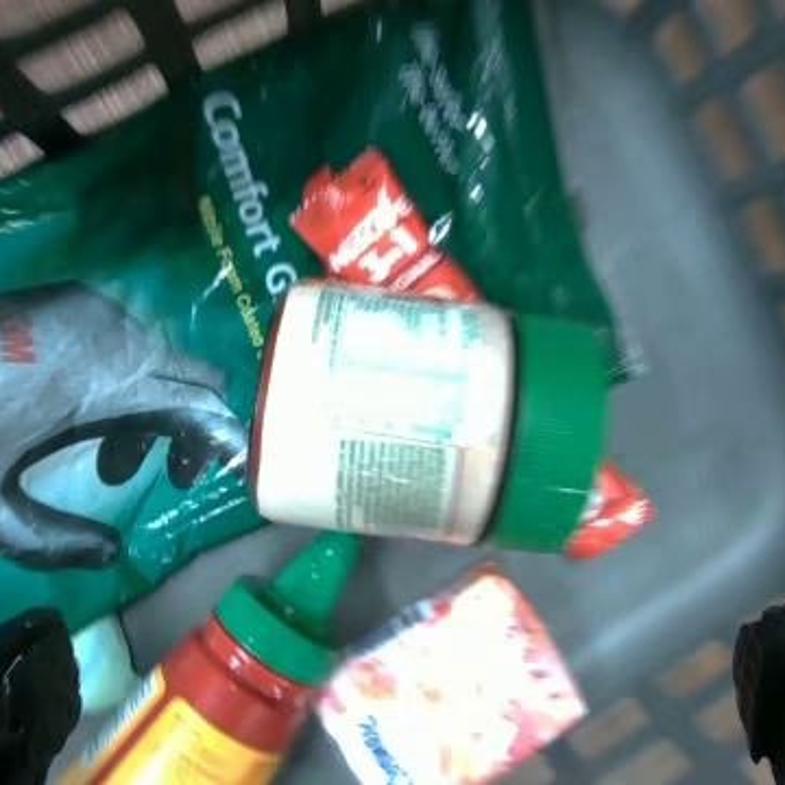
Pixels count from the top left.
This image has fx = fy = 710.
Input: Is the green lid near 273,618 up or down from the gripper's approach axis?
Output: To aim directly at the green lid near 273,618, the end effector must shift, in its own frame, down.
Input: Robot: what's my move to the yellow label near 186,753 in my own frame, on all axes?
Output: 6.2 cm to the left, 10.0 cm down and 5.8 cm forward, relative to the hand.
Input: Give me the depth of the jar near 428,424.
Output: The camera is 16.7 cm from the jar near 428,424.
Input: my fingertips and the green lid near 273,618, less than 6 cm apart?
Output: No.
